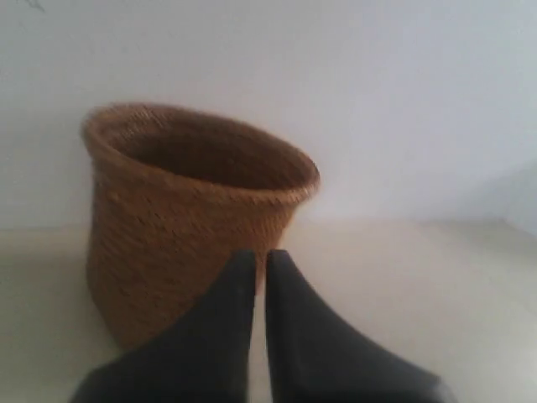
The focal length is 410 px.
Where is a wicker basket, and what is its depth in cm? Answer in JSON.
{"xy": [195, 186], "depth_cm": 36.0}
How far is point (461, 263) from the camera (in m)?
0.865
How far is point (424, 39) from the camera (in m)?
0.696
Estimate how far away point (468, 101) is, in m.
0.809
